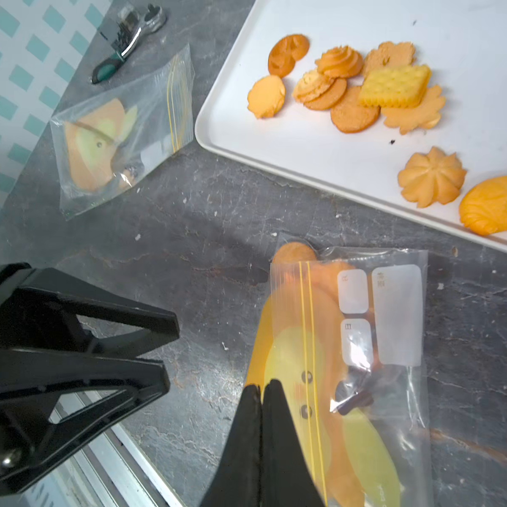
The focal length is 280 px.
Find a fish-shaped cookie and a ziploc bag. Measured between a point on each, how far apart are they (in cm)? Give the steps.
Fish-shaped cookie: pixel (503, 205), depth ≈ 18.0 cm
Ziploc bag: pixel (339, 342), depth ≈ 19.5 cm
Difference in the image plane ≈ 13.2 cm
Depth difference = 19.5 - 18.0 = 1.5 cm
Straight-line distance = √(difference in the image plane² + depth difference²) = √(13.2² + 1.5²) = 13.3 cm
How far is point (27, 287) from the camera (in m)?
0.143
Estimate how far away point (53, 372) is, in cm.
11.5
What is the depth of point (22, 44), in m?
0.505
